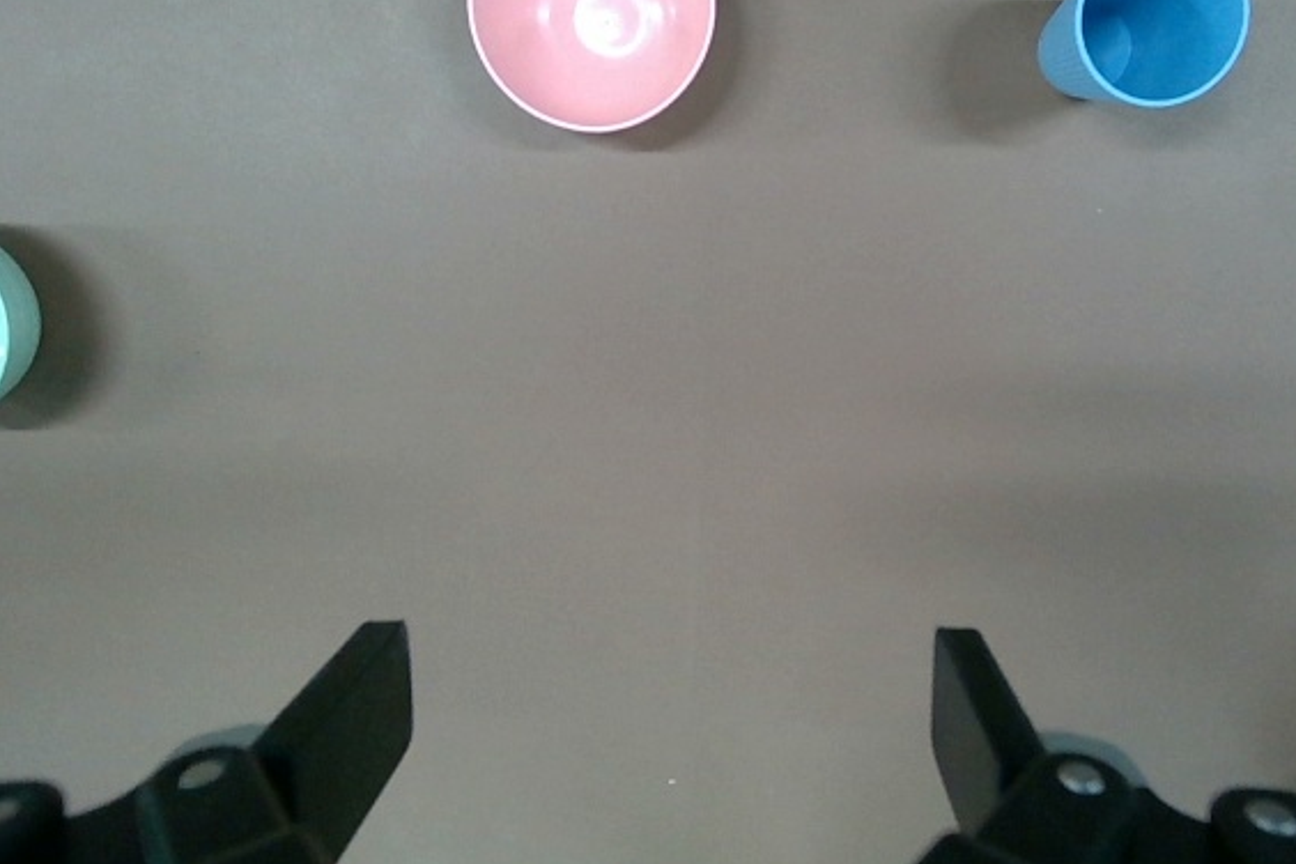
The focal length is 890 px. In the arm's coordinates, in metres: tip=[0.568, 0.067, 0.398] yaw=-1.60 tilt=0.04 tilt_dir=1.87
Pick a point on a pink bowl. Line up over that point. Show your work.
Pink bowl: at (591, 3)
Where the gripper would land: (742, 335)
Error right in the image ≈ -0.087 m
Error up in the image ≈ 0.200 m
Image right, in the arm's axes = (cos(yaw), sin(yaw)) = (cos(-1.60), sin(-1.60)) = (-0.029, -1.000)
Image up, in the arm's axes = (-sin(yaw), cos(yaw)) = (1.000, -0.029)
Move = error right · image right + error up · image up = -0.087 · (-0.029, -1.000) + 0.200 · (1.000, -0.029) = (0.203, 0.081) m
Goal = tip + move = (0.568, 0.067) + (0.203, 0.081) = (0.771, 0.148) m
Distance to move = √(0.203² + 0.081²) = 0.219 m
Already lined up (within 0.02 m)? 0.219 ≥ 0.02, so no
